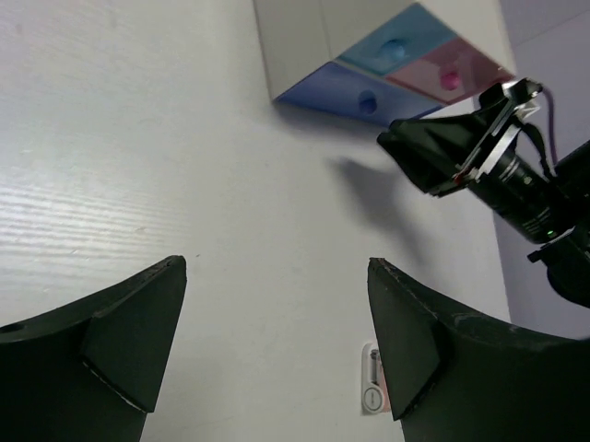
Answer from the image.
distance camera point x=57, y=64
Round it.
24 cm
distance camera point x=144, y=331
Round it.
11 cm
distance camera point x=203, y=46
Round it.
32 cm
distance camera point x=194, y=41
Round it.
32 cm
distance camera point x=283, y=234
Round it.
34 cm
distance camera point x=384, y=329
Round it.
12 cm
